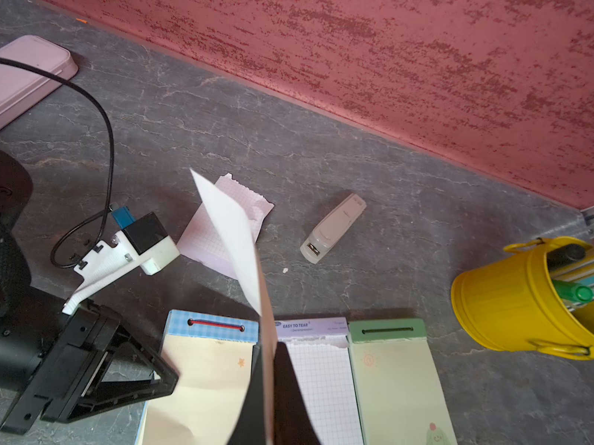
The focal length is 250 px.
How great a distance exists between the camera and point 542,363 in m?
0.346

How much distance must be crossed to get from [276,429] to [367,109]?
0.487m

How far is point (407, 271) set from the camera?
357mm

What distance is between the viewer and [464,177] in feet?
1.517

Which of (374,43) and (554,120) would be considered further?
(554,120)

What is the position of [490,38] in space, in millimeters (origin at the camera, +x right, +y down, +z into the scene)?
(243, -219, 344)

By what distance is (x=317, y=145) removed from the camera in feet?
1.377

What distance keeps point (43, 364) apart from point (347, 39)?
0.472m

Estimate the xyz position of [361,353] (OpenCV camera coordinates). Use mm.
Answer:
(68, 132, 283)

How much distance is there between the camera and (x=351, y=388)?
0.272m

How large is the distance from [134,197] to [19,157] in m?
0.164

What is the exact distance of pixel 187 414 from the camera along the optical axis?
0.220 m

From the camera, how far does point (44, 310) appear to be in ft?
0.499

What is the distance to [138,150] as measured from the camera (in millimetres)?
337

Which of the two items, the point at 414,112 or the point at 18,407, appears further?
the point at 414,112

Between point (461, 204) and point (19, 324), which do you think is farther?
point (461, 204)

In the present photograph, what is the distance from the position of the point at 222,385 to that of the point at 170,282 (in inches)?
4.67

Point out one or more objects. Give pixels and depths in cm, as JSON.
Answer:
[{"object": "loose lilac grid page", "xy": [205, 237], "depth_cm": 30.3}, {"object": "small beige stapler", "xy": [336, 227], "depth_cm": 30.7}]
